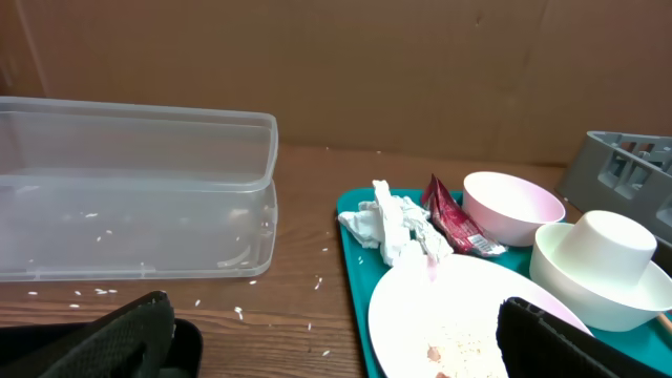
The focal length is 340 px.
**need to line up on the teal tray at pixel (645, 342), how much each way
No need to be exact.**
right 28 cm, then down 19 cm

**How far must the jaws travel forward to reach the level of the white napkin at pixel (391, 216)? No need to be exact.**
~22 cm

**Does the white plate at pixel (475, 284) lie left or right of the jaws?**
right

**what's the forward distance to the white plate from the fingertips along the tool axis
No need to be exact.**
~18 cm

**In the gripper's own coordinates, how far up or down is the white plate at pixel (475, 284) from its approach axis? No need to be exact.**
down 15 cm

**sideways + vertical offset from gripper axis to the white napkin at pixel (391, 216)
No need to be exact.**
right 5 cm, then down 10 cm

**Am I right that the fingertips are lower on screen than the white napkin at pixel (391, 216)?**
yes

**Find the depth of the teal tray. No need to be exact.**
~31 cm

